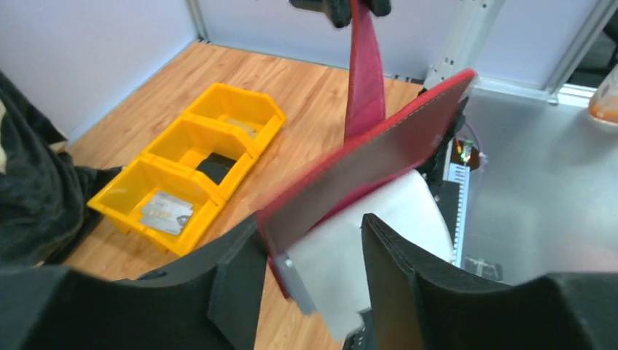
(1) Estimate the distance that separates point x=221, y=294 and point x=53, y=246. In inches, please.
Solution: Roughly 21.7 in
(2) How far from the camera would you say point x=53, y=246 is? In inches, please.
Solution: Roughly 18.6 in
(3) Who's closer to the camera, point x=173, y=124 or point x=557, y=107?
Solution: Point x=173, y=124
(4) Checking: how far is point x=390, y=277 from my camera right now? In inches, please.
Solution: Roughly 3.6 in
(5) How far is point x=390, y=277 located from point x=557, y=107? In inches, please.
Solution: Roughly 34.1 in
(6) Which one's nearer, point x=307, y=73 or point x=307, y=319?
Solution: Point x=307, y=319
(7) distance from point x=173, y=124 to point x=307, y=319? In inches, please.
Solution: Roughly 17.5 in
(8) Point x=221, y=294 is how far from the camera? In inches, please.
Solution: Roughly 3.0 in
